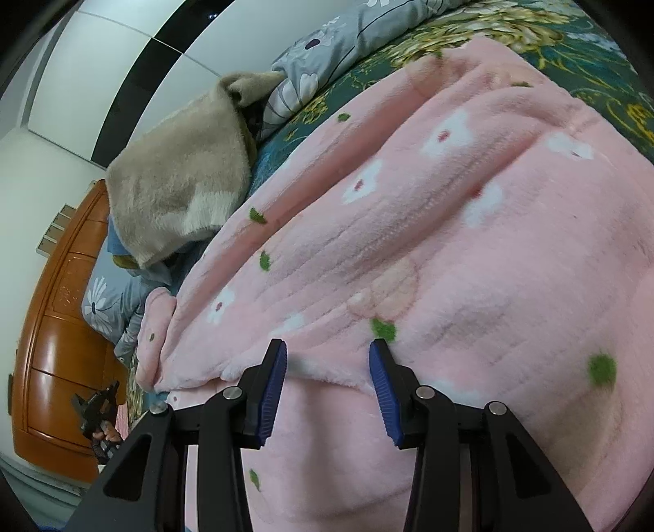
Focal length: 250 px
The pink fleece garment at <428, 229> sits 11.3 cm from the camera.
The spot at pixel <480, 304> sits 8.3 cm from the camera.
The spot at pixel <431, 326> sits 10.0 cm from the camera.
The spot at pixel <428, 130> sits 11.4 cm from the camera.
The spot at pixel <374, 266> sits 13.1 cm from the camera.
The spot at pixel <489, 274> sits 8.4 cm from the camera.
